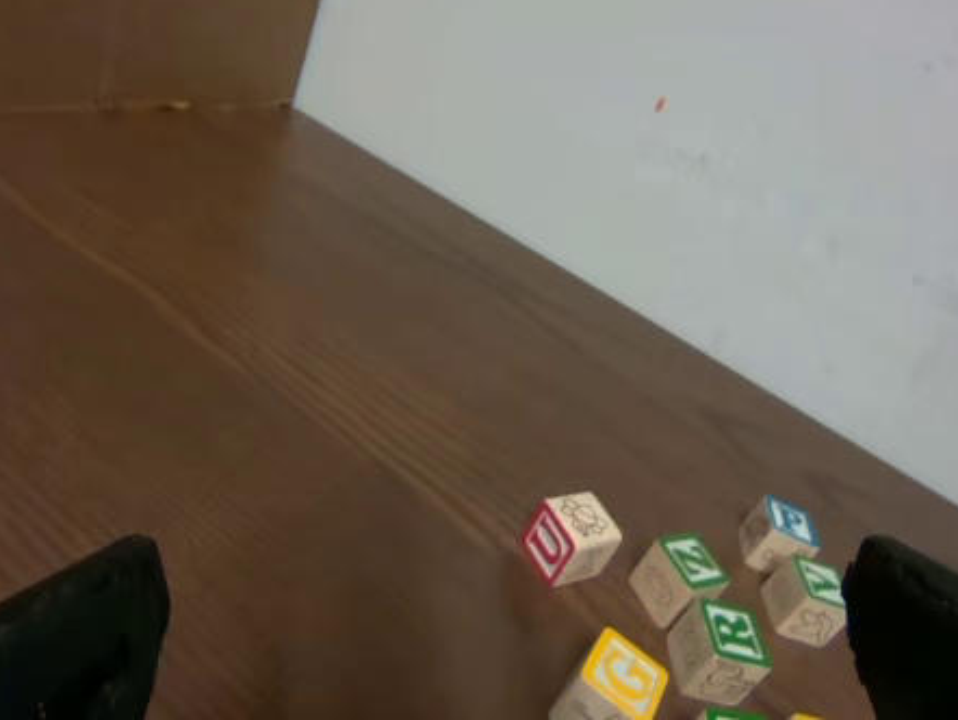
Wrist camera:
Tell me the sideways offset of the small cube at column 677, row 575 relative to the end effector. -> Right by 8.2 cm.
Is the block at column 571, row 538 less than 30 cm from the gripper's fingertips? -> Yes.
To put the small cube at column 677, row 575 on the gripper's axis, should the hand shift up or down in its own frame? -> Down.
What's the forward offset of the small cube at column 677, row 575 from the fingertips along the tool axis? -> 17.3 cm.
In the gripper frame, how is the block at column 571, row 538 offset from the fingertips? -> Right by 3.2 cm; down by 15.2 cm; forward by 17.3 cm.
